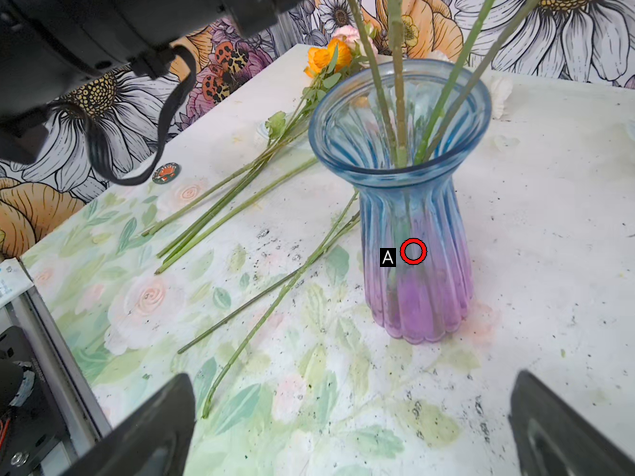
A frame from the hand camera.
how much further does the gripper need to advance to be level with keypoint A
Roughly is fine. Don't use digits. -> Five inches.
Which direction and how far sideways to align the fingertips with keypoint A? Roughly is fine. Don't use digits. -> Right by two inches.
